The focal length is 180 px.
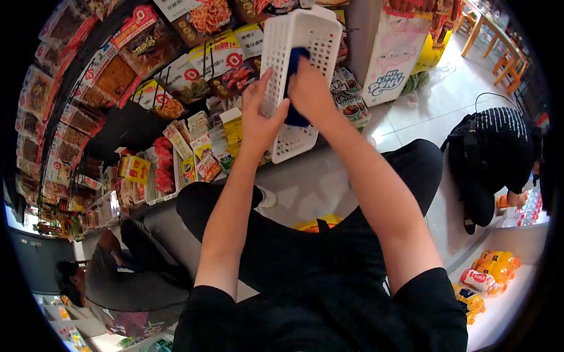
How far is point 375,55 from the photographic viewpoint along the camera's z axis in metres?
0.445

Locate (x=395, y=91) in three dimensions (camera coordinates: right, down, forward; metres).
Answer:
(0.577, -0.392, 0.692)

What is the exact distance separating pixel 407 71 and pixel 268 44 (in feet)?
2.269

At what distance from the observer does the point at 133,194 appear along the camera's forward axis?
78.3cm

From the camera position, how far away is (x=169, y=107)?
0.627 m

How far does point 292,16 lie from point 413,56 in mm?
638

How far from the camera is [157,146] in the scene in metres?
0.762

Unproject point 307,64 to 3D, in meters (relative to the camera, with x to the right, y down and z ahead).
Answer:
(0.051, -0.191, 0.283)

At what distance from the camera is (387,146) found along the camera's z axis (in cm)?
77.3

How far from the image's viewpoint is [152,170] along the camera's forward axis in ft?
2.766

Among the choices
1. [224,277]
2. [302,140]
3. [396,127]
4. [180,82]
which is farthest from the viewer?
[396,127]

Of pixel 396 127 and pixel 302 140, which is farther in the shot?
pixel 396 127

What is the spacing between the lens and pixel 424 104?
0.780 meters

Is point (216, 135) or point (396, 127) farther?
point (396, 127)

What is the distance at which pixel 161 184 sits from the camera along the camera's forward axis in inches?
28.17

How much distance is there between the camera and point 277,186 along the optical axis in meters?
1.040

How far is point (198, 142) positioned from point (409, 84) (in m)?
1.105

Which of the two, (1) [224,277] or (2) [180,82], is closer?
(1) [224,277]

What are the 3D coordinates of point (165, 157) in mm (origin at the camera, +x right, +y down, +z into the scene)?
(-540, -60, 738)

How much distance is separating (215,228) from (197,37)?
0.544 meters

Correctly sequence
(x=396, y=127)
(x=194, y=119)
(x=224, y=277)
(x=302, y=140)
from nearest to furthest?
(x=224, y=277) → (x=302, y=140) → (x=194, y=119) → (x=396, y=127)

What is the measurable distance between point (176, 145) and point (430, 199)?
98.0cm

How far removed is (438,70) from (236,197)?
1135 millimetres
